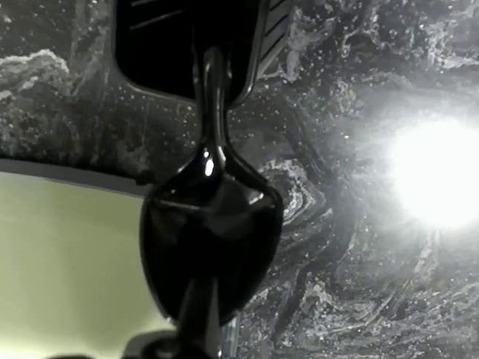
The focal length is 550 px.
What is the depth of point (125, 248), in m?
0.325
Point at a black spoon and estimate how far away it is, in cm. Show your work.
Location: (211, 222)
Opposite edges: (174, 175), (282, 216)
Apparent size = sqrt((282 - 174)^2 + (216 - 175)^2) = 116 px
Real size: about 4.7 cm
Distance from the camera = focal length * real size / apparent size = 550 * 4.7 / 116 = 22.3 cm
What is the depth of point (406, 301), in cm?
39.5
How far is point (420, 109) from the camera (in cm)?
32.7
